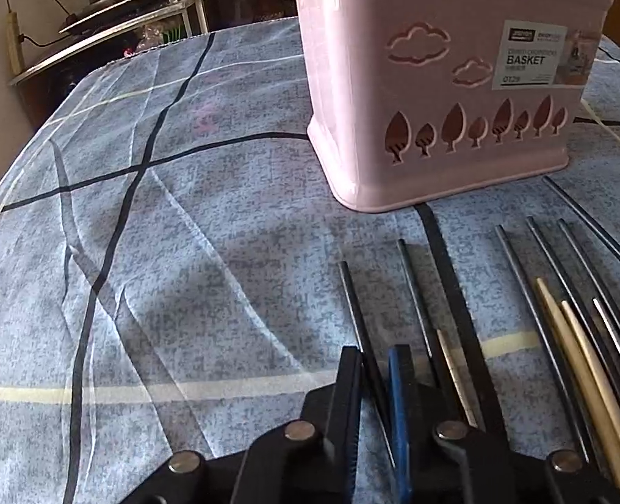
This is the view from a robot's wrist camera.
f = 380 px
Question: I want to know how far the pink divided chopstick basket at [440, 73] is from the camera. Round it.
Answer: 13 cm

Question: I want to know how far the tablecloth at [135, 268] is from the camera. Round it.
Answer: 17 cm

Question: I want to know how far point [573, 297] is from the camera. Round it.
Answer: 12 cm

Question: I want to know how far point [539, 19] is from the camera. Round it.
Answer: 11 cm

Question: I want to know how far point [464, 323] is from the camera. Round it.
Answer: 13 cm

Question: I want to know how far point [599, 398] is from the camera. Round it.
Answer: 10 cm

